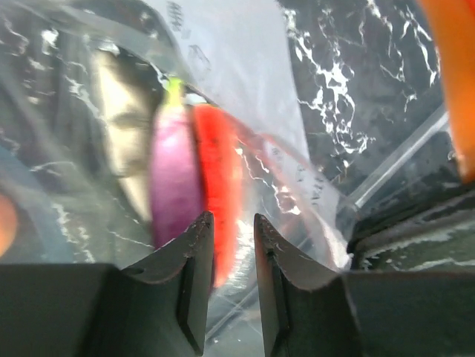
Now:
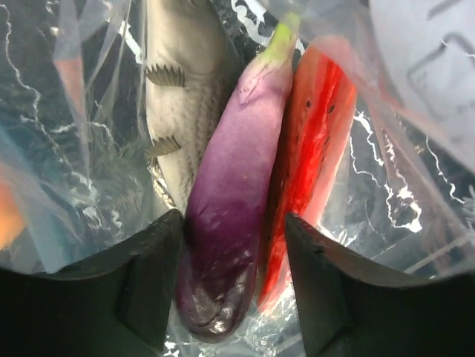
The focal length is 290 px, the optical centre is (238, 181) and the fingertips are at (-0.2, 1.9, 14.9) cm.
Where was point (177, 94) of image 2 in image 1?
[133, 132]
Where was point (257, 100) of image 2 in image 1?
[173, 131]
